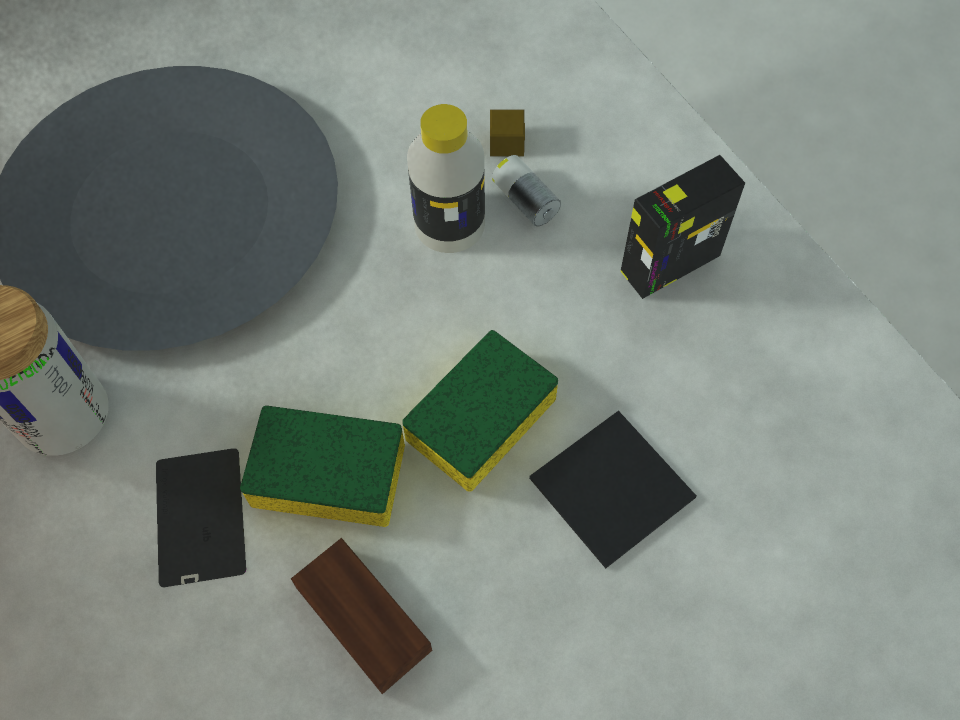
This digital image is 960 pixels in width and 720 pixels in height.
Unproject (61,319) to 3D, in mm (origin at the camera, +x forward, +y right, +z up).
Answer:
(732, -286, 28)

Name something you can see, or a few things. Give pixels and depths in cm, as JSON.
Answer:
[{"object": "card", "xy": [199, 518], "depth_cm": 68.2}, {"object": "bottle", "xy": [447, 181], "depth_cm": 70.3}]

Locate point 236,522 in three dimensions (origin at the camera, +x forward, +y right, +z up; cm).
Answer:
(68.1, -15.5, -10.3)

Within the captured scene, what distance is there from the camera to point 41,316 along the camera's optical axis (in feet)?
2.02

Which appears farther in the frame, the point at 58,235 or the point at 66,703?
the point at 58,235

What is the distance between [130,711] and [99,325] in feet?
0.85

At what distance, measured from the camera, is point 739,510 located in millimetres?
682

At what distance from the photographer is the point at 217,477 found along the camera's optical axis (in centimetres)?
69.5

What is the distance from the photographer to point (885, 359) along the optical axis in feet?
2.40

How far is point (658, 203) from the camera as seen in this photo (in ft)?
2.25

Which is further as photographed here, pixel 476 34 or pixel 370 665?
pixel 476 34

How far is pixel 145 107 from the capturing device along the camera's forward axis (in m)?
0.82

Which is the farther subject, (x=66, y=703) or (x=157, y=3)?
(x=157, y=3)

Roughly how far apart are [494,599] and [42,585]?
280 millimetres

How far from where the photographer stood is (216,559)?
0.67m

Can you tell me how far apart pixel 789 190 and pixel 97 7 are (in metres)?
1.11

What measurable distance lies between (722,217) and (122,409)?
0.42 metres

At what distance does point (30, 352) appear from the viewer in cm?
60.7
